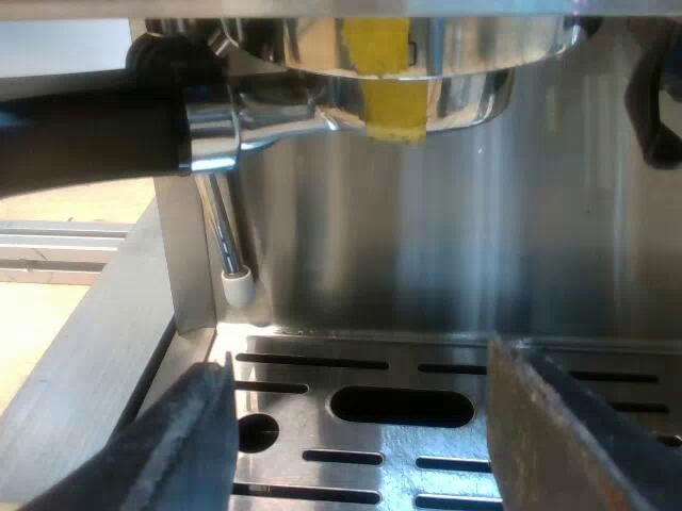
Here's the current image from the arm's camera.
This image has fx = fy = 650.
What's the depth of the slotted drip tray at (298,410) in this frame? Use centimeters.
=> The camera is 25.8 cm from the slotted drip tray at (298,410).
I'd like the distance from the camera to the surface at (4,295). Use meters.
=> Around 0.417 m.
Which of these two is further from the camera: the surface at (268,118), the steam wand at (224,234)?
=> The steam wand at (224,234), by depth.
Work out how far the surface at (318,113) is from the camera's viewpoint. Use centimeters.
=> Depth: 16.9 cm.
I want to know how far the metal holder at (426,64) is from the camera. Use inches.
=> Estimated at 5.6 in.
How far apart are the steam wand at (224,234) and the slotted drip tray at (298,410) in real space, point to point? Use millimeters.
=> About 76 mm.
